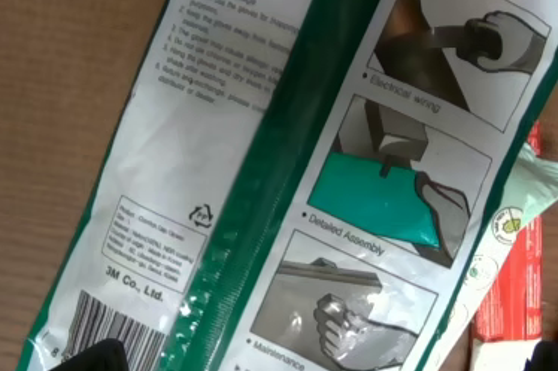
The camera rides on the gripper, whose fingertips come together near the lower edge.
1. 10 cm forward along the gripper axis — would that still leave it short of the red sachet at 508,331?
no
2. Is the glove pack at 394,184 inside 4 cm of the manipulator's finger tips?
no
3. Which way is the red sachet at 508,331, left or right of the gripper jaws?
Right for the red sachet at 508,331.
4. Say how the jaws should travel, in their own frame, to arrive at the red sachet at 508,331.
Go 7.2 cm to the right, 5.7 cm down and 7.5 cm forward.
